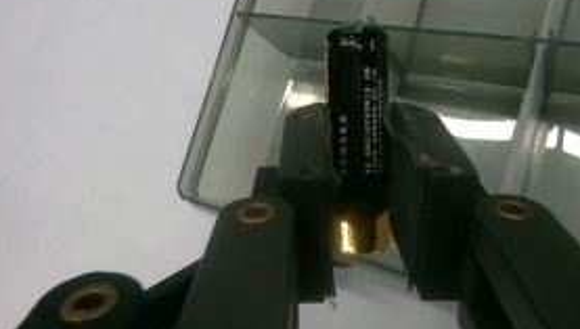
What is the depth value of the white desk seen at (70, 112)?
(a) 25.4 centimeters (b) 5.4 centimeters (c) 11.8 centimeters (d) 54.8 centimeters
a
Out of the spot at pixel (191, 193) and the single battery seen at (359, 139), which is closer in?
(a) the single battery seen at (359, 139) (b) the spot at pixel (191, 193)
a
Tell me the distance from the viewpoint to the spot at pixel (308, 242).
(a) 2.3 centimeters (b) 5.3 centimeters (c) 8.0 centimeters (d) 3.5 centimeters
c
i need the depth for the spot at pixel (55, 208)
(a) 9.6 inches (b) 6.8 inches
a
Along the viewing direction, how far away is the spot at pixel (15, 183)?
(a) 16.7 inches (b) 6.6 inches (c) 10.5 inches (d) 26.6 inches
c
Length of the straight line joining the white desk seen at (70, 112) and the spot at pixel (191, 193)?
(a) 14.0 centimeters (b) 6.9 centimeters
a
